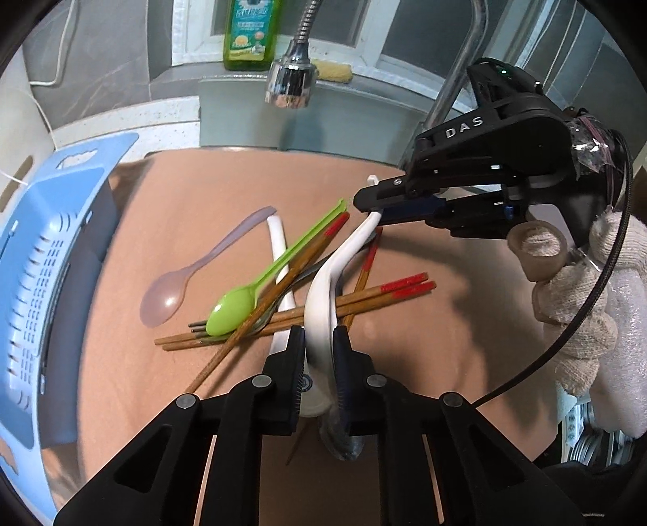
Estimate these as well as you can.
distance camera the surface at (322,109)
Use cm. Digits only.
29.1
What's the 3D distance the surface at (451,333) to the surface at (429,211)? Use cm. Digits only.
11.6
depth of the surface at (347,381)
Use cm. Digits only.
8.0
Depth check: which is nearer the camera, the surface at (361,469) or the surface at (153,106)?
surface at (361,469)
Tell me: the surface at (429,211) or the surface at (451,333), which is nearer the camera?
surface at (429,211)
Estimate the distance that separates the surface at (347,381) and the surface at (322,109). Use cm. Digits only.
33.2
